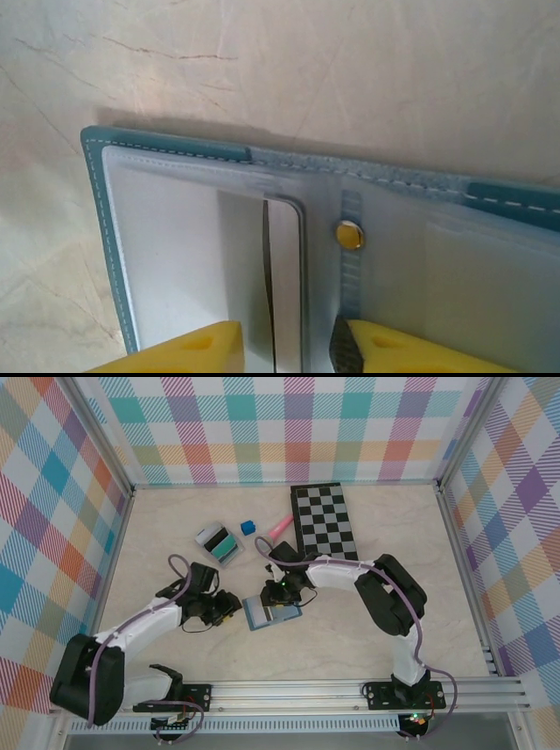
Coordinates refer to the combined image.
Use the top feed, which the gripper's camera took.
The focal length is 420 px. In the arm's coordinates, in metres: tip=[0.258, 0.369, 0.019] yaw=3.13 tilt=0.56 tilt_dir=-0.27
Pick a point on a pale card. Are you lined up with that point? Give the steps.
Pale card: at (286, 280)
Spot straight below the gripper: (292, 342)
Error right in the picture ≈ -0.001 m
Error up in the picture ≈ 0.015 m
Picture right, in the arm's axes = (cos(yaw), sin(yaw)) = (cos(3.13), sin(3.13)) = (-1.000, 0.012)
Picture up, in the arm's axes = (-sin(yaw), cos(yaw)) = (-0.012, -1.000)
Move = error right × picture right + error up × picture up = -0.001 × (-1.000, 0.012) + 0.015 × (-0.012, -1.000) = (0.001, -0.015) m
Goal = tip + move = (0.258, 0.369) + (0.001, -0.015) = (0.259, 0.354) m
Length of the move = √(0.001² + (-0.015)²) = 0.015 m
Lined up (within 0.02 m)? 0.015 < 0.02, so yes
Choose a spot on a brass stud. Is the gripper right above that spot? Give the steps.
Brass stud: at (350, 237)
Spot straight below the gripper: (292, 342)
Error right in the picture ≈ 0.012 m
Error up in the picture ≈ 0.028 m
Picture right, in the arm's axes = (cos(yaw), sin(yaw)) = (cos(3.13), sin(3.13)) = (-1.000, 0.012)
Picture up, in the arm's axes = (-sin(yaw), cos(yaw)) = (-0.012, -1.000)
Move = error right × picture right + error up × picture up = 0.012 × (-1.000, 0.012) + 0.028 × (-0.012, -1.000) = (-0.012, -0.028) m
Goal = tip + move = (0.258, 0.369) + (-0.012, -0.028) = (0.246, 0.341) m
Length of the move = √((-0.012)² + (-0.028)²) = 0.030 m
Lined up (within 0.02 m)? 0.030 ≥ 0.02, so no
